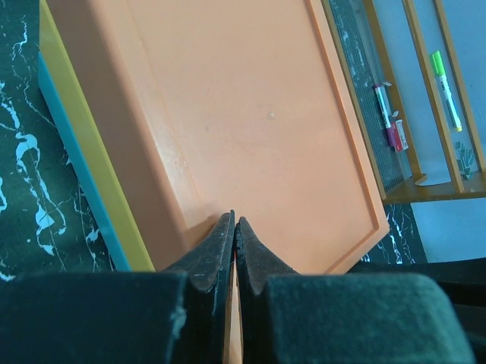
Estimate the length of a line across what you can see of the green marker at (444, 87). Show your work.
Physical size ≈ 13.9 cm
Endpoints: (434, 52), (458, 131)
Size in pixels = √((458 − 434)² + (131 − 52)²) = 83 px
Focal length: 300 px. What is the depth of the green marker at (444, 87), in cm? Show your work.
Depth = focal length × physical size / size in pixels = 300 × 13.9 / 83 = 50.2 cm
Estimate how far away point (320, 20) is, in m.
0.210
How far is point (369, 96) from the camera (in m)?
0.643
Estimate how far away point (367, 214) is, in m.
0.223
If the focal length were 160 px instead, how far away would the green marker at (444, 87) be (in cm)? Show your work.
Depth = focal length × physical size / size in pixels = 160 × 13.9 / 83 = 26.8 cm
